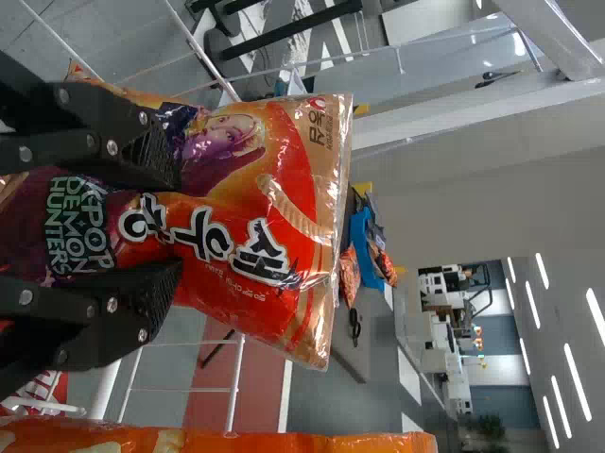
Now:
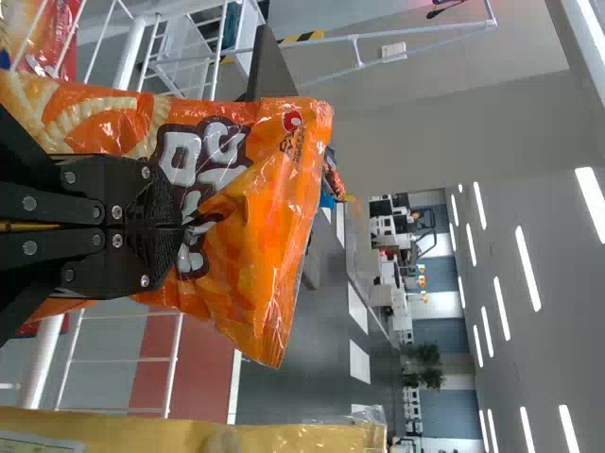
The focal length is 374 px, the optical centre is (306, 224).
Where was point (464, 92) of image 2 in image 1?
[523, 164]
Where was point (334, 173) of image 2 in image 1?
[384, 256]
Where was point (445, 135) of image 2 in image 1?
[503, 206]
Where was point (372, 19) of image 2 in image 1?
[418, 91]
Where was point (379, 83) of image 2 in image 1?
[428, 156]
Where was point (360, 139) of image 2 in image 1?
[410, 211]
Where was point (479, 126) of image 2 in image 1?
[542, 197]
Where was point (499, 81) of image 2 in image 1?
[562, 151]
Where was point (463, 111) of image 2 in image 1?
[523, 182]
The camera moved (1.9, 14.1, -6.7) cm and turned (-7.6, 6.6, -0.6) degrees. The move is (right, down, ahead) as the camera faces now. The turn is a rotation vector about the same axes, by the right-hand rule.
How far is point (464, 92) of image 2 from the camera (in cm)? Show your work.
Same point in image 1: (523, 164)
Lens distortion: small
Without the rotation = (523, 164) rotated by (7.6, -6.6, 0.6) degrees = (475, 119)
Disparity in y = 119 - 92 = 27 px
Pixels from centre = 119 - 224 = -105 px
Depth = (focal length · move down - pixels from centre · move ahead) / disparity = (374 · 14.1 - (-105) · (-6.7)) / 27 = (5273.4 - 703.5) / 27 = 4569.9 / 27 = 169.3 cm
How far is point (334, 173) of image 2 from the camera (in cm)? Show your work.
Same point in image 1: (384, 256)
Lens distortion: small
Without the rotation = (384, 256) rotated by (7.6, -6.6, 0.6) degrees = (340, 207)
Disparity in y = 207 - 173 = 34 px
Pixels from centre = 207 - 224 = -17 px
Depth = (focal length · move down - pixels from centre · move ahead) / disparity = (374 · 14.1 - (-17) · (-6.7)) / 34 = (5273.4 - 113.9) / 34 = 5159.5 / 34 = 151.8 cm
